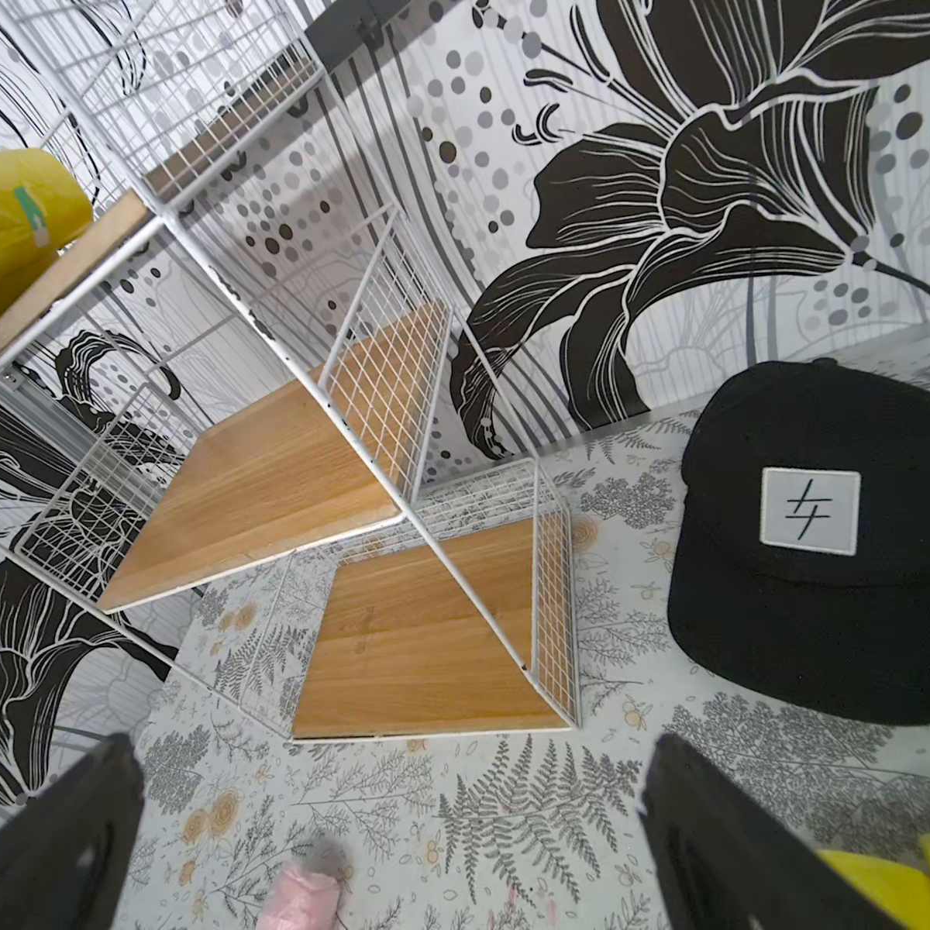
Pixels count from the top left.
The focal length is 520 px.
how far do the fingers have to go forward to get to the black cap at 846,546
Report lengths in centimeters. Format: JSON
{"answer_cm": 20.4}

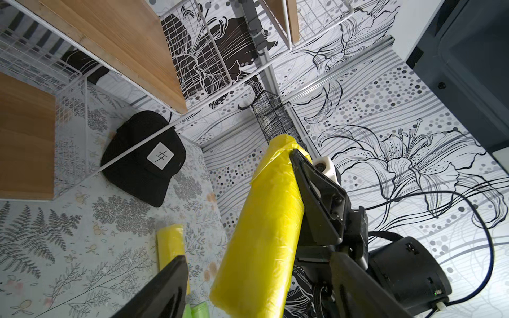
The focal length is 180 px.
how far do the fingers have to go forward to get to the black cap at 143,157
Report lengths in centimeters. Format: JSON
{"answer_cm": 31.5}

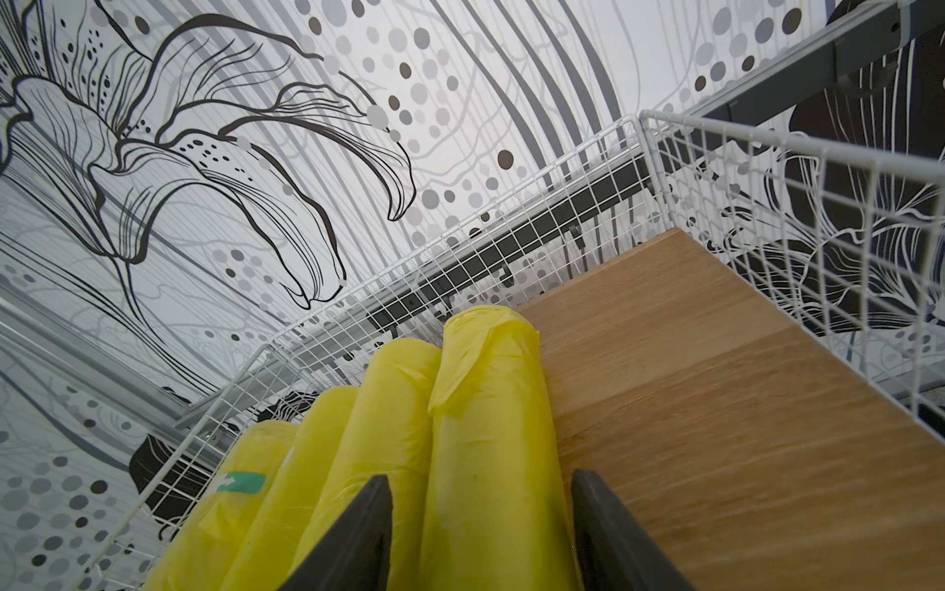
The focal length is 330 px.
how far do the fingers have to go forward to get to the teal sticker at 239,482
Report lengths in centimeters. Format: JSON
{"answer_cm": 4.9}

